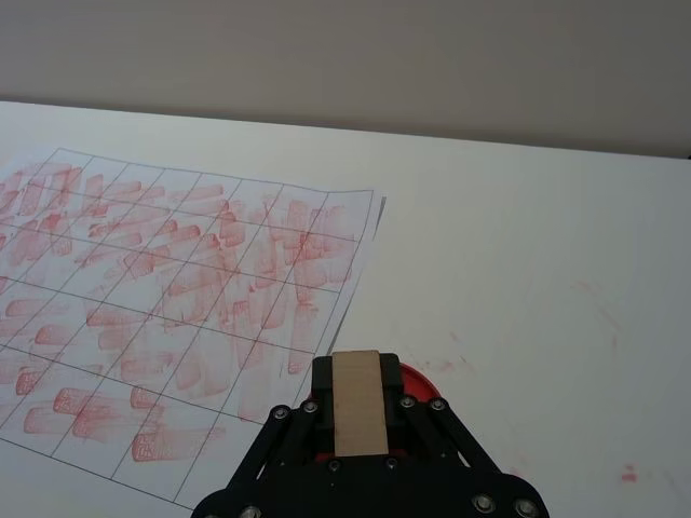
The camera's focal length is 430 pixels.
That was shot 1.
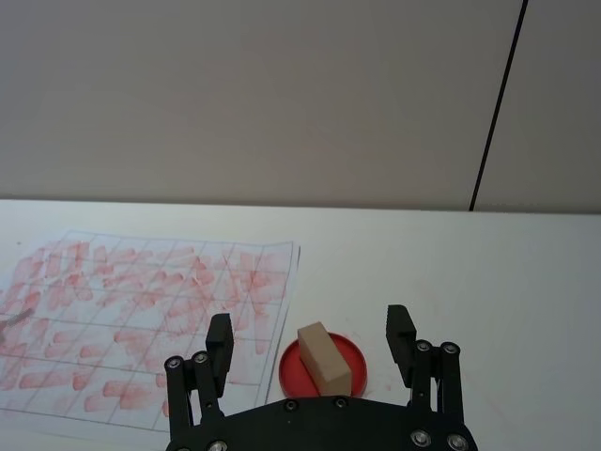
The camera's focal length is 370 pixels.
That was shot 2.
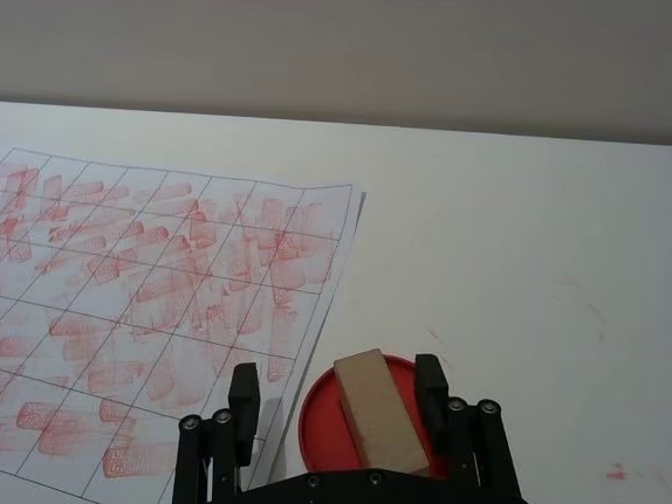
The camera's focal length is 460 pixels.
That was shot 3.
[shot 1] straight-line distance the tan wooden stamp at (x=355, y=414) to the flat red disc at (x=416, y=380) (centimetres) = 3.8
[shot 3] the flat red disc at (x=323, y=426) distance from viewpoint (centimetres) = 18.8
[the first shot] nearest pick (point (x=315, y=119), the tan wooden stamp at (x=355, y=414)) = tan wooden stamp at (x=355, y=414)
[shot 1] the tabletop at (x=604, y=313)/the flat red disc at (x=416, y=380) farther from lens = tabletop
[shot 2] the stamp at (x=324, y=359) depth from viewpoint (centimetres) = 24.2
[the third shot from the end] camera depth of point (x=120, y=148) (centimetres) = 33.4
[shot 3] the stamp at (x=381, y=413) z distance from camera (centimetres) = 15.8
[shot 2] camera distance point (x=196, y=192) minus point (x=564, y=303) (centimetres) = 12.9
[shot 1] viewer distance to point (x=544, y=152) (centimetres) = 28.4
